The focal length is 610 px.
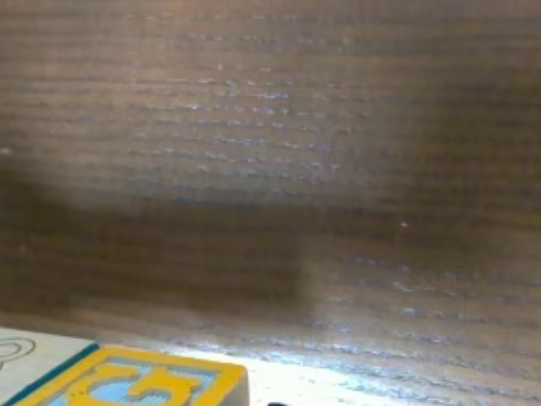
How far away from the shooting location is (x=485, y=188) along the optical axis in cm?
13.8

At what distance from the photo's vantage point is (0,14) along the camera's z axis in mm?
164

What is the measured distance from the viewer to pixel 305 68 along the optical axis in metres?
0.147

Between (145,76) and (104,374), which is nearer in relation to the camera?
(104,374)

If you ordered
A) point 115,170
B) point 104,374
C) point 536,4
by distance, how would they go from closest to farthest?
point 104,374 → point 536,4 → point 115,170

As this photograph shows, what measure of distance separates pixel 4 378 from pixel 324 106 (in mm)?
90

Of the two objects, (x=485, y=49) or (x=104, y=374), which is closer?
(x=104, y=374)

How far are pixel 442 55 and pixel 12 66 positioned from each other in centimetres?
11.1

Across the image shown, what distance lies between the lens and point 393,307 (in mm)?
142

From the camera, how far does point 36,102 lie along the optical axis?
16.2cm

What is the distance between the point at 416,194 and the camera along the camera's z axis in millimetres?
141

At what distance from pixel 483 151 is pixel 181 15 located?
7.9 cm

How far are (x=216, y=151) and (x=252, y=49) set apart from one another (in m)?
0.026

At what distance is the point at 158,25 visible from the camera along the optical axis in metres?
0.154

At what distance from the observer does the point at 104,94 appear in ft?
0.516

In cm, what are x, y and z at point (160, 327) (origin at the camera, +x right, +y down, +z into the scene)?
(-2.8, 3.2, 15.4)

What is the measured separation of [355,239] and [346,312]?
1.7cm

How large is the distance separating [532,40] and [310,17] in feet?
0.161

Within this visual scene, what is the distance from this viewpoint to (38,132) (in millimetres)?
161

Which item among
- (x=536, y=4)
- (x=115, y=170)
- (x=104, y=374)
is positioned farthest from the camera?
(x=115, y=170)

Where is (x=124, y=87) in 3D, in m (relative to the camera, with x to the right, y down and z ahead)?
(-0.037, -0.029, 0.156)

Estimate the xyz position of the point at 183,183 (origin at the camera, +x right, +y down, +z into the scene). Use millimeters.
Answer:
(-22, -5, 153)
